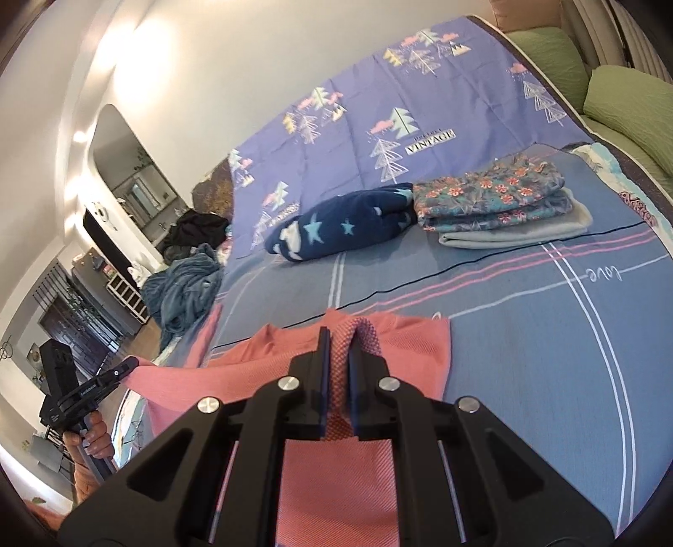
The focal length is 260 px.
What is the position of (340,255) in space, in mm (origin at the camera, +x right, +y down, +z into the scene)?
(7, -20, 469)

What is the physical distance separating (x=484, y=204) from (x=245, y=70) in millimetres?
1451

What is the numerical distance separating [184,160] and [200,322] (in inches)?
49.76

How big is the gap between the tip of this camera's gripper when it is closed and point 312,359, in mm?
37

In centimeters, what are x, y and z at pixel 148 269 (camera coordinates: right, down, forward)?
(-241.3, 3.5, 266.9)

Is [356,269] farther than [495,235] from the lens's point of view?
Yes

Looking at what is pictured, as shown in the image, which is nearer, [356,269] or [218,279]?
[356,269]

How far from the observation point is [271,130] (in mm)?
1168

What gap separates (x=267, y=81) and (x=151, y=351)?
324.5 cm

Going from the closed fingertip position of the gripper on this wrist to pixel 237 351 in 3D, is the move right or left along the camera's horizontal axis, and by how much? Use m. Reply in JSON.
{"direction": "left", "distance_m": 0.171}

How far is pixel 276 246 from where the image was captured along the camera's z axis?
591 millimetres

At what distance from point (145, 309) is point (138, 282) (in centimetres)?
125.4

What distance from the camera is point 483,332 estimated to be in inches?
8.49

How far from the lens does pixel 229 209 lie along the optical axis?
4.317 ft

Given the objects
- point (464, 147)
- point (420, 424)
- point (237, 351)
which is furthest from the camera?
point (464, 147)

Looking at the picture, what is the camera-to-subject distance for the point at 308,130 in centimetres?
103.7

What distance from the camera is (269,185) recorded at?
1.139 meters

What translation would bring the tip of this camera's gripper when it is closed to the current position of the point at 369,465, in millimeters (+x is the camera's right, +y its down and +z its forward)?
(26, 135, 44)

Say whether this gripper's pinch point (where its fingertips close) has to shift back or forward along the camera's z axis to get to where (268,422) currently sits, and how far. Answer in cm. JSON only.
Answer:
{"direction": "back", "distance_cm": 7.2}

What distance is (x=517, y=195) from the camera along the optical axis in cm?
25.4

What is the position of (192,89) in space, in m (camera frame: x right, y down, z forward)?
(-0.913, -1.118, 1.156)

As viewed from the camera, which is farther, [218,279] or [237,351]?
[218,279]

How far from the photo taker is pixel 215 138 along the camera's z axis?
1.351 meters

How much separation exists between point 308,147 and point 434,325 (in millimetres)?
992

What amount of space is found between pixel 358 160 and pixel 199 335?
0.827 m

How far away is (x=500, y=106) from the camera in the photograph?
0.585 meters

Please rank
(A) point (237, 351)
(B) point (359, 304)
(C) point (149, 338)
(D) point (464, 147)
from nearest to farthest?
(B) point (359, 304) → (A) point (237, 351) → (D) point (464, 147) → (C) point (149, 338)
